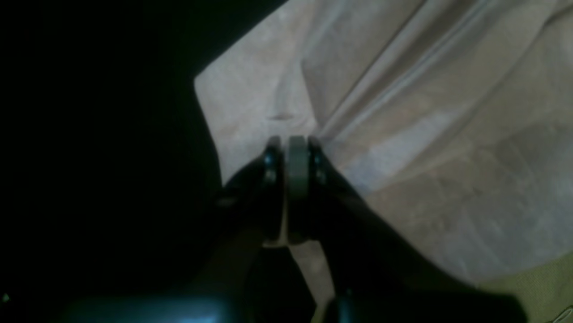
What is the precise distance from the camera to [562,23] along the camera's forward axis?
0.10 meters

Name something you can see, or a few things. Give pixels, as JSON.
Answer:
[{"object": "T-shirt", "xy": [425, 134]}]
